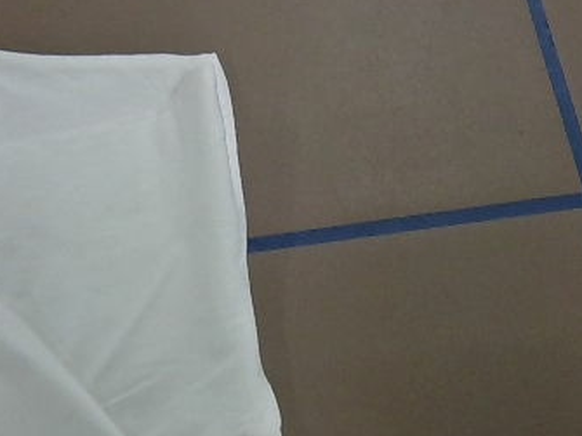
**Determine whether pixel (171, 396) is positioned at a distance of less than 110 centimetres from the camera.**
yes

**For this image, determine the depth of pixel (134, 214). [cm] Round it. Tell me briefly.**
Depth: 50 centimetres.

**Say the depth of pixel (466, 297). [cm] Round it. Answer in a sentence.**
It's about 47 centimetres away.

